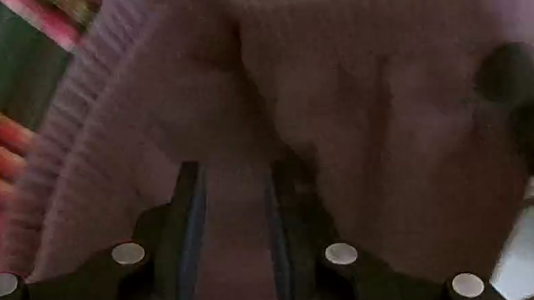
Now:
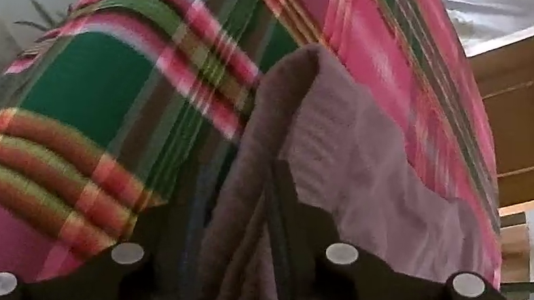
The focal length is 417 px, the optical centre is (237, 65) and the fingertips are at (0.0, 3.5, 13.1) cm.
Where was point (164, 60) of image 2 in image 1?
out of view
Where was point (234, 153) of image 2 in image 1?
[69, 60]
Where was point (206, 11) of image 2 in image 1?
out of view
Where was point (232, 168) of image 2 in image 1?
[65, 74]
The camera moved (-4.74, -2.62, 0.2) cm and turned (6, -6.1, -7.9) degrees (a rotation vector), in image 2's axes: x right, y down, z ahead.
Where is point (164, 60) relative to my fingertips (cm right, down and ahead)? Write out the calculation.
Same point in image 1: out of view, so can't triangulate
Depth by eye: about 14.6 cm
Right of the camera = (x - centre x) * depth / focal length = (164 - 237) * 14.6 / 417 = -2.6 cm
Down from the camera = (y - centre y) * depth / focal length = (60 - 65) * 14.6 / 417 = -0.2 cm
From the fingertips = (right, down, depth) - fingertips = (-2.6, -0.2, 14.6) - (0.0, 3.5, 13.1) = (-2.6, -3.7, 1.5) cm
Is that point where the fingertips would close? no
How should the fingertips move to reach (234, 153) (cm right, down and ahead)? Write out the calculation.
Same point in image 1: (69, 60)
Lens distortion: too large to triangulate
Depth by eye: about 16.0 cm
Right of the camera = (x - centre x) * depth / focal length = (234 - 237) * 16.0 / 417 = -0.1 cm
Down from the camera = (y - centre y) * depth / focal length = (153 - 65) * 16.0 / 417 = 3.4 cm
From the fingertips = (right, down, depth) - fingertips = (-0.1, 3.4, 16.0) - (0.0, 3.5, 13.1) = (-0.1, -0.1, 2.9) cm
Is that point where the fingertips would close? no
